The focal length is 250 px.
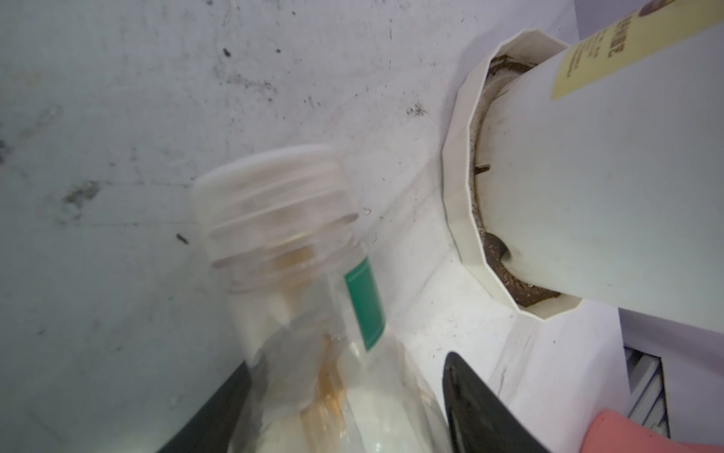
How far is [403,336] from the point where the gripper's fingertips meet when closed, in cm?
4.4

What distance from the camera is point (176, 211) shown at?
0.285 ft

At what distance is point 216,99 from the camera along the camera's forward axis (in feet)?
0.301

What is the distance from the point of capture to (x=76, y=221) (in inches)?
2.98

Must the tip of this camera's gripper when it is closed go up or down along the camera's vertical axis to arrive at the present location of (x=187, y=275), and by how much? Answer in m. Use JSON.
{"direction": "up", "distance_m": 0.034}

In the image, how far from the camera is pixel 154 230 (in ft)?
0.276

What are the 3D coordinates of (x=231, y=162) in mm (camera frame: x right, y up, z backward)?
(-46, 21, -94)

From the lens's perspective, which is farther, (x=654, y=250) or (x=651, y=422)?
(x=651, y=422)

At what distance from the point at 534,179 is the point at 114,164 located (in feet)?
0.536

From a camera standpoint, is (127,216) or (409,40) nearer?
(127,216)

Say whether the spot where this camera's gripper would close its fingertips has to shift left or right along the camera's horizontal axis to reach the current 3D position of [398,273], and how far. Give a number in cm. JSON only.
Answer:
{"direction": "right", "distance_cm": 2.2}

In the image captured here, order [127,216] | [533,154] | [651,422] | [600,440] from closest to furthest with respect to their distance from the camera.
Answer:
[127,216], [533,154], [600,440], [651,422]

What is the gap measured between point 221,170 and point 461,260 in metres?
0.129

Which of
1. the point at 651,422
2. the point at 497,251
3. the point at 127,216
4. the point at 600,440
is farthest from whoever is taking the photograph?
the point at 651,422

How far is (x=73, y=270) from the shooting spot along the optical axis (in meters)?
0.075

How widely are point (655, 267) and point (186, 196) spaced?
0.169 metres

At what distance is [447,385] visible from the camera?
9.0 centimetres

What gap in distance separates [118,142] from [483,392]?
131mm

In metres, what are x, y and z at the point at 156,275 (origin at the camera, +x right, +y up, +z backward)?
(-0.066, -0.017, -0.084)

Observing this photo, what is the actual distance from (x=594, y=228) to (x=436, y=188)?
0.067 meters

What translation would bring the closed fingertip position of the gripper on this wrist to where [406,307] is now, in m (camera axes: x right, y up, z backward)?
(0.027, 0.010, -0.036)

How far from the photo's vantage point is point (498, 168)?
133mm

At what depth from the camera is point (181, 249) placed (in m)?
0.088

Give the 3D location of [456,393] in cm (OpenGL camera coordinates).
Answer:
(3.3, -5.2, -8.2)

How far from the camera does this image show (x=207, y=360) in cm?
9.1

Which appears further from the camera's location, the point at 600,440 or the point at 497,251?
the point at 600,440
